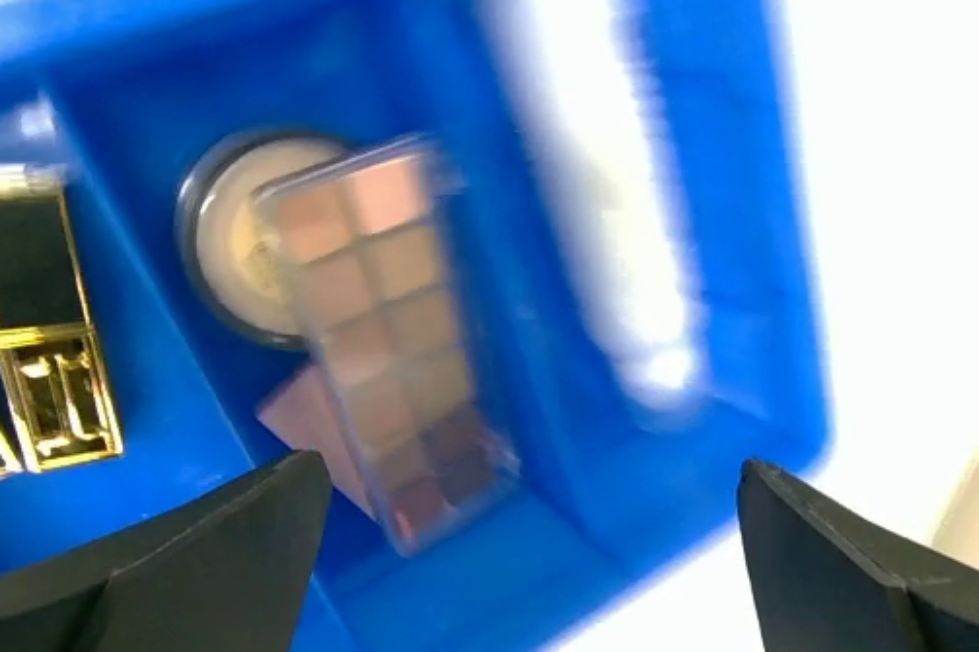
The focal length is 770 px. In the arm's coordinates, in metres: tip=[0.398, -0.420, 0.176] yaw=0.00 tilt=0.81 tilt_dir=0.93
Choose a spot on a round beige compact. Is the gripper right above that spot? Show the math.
Round beige compact: pixel (232, 269)
Where the gripper would land: (367, 370)
Gap right in the picture ~ -0.035 m
Gap up in the picture ~ 0.031 m
Picture right, in the arm's axes = (cos(yaw), sin(yaw)) = (cos(0.00), sin(0.00)) = (1.000, 0.000)
Picture up, in the arm's axes = (-sin(yaw), cos(yaw)) = (0.000, 1.000)
Move = gap right * picture right + gap up * picture up = -0.035 * (1.000, 0.000) + 0.031 * (0.000, 1.000) = (-0.035, 0.031) m
Target = tip + move = (0.398, -0.420) + (-0.035, 0.031) = (0.363, -0.389) m
Length of the move = sqrt((-0.035)**2 + 0.031**2) = 0.047 m
Lined up (within 0.02 m)? 0.047 >= 0.02, so no
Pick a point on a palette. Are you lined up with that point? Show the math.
Palette: pixel (353, 226)
Where the gripper would land: (367, 370)
Gap right in the picture ~ -0.004 m
Gap up in the picture ~ 0.043 m
Picture right, in the arm's axes = (cos(yaw), sin(yaw)) = (cos(0.00), sin(0.00)) = (1.000, 0.000)
Picture up, in the arm's axes = (-sin(yaw), cos(yaw)) = (0.000, 1.000)
Move = gap right * picture right + gap up * picture up = -0.004 * (1.000, 0.000) + 0.043 * (0.000, 1.000) = (-0.004, 0.043) m
Target = tip + move = (0.398, -0.420) + (-0.004, 0.043) = (0.394, -0.377) m
Length of the move = sqrt((-0.004)**2 + 0.043**2) = 0.043 m
Lined up (within 0.02 m)? 0.043 >= 0.02, so no
